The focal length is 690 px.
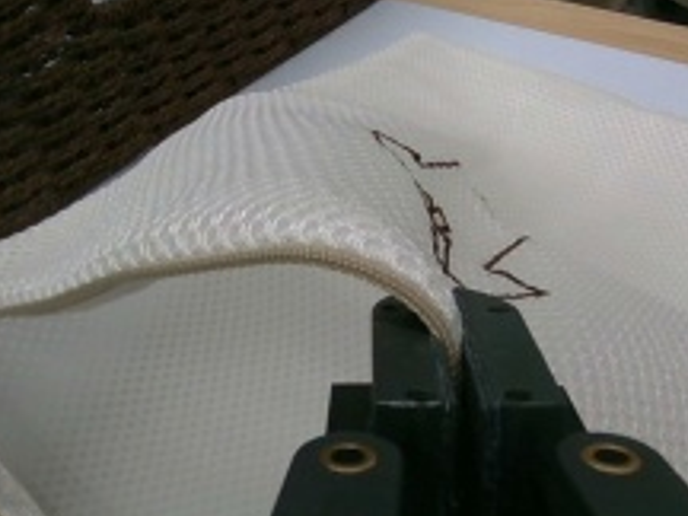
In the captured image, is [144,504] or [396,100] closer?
[144,504]

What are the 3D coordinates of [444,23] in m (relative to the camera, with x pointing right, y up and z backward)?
(0.060, 0.139, -0.418)

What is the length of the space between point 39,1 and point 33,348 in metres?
0.139

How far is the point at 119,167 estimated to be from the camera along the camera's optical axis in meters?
0.326

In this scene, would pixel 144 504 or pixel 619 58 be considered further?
pixel 619 58

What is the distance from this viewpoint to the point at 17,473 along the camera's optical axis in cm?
19.4

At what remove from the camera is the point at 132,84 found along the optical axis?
31.8 cm

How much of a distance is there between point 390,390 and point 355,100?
288 millimetres

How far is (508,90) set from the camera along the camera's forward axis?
349 millimetres

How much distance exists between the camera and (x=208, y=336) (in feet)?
0.766

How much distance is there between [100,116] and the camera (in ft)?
1.015

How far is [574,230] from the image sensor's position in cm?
26.9

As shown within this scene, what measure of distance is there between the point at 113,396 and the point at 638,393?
158 millimetres

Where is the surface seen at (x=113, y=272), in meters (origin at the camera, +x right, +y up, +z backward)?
(-0.035, -0.002, -0.106)

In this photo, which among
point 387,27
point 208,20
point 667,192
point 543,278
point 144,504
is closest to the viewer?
point 144,504

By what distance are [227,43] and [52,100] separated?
9.9cm

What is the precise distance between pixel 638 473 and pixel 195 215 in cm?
7.0

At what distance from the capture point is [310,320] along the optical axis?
0.240 metres

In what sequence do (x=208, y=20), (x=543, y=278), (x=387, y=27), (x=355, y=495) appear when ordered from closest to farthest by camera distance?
(x=355, y=495) < (x=543, y=278) < (x=208, y=20) < (x=387, y=27)

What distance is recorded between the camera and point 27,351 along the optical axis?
21.6cm

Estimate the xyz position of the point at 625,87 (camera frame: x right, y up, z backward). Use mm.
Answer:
(143, 86, -350)

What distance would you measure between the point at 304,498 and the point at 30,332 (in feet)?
0.596

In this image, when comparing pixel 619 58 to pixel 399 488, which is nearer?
pixel 399 488
